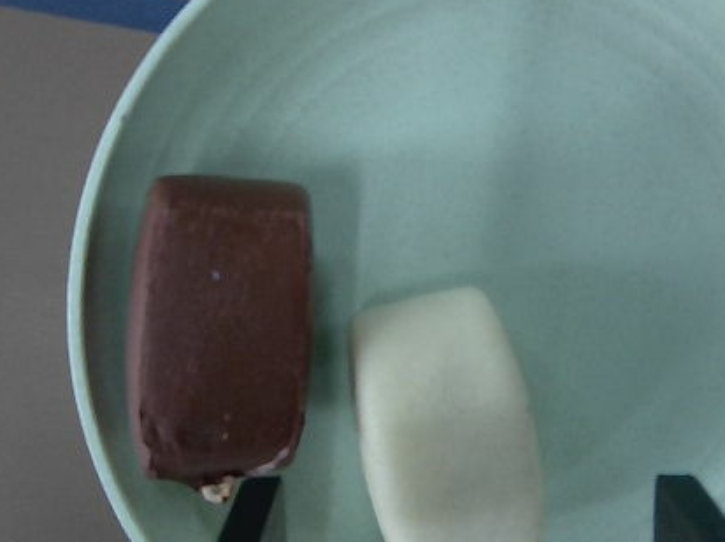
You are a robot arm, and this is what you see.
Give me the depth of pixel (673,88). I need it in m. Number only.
0.199
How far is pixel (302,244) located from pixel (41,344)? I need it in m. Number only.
0.077
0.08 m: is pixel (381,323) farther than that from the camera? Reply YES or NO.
YES
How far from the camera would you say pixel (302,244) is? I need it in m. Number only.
0.167
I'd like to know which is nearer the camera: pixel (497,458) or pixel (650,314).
pixel (497,458)
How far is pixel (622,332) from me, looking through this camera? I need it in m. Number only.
0.205
